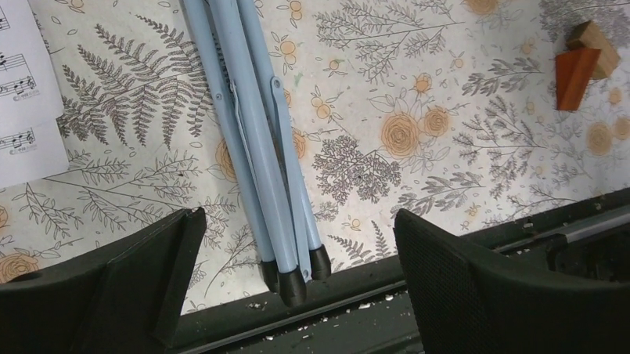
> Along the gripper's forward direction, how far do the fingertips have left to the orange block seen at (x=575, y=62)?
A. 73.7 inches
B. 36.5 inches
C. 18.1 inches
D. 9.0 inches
D. 9.0 inches
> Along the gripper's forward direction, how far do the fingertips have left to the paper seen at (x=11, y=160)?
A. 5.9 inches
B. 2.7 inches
B. 2.7 inches
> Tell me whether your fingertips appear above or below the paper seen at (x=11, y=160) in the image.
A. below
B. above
A. below
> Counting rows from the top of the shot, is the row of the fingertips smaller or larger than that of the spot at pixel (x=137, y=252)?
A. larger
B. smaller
B. smaller
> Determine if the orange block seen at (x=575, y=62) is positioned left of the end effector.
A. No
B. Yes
A. No
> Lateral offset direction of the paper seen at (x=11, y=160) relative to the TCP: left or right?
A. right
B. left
B. left
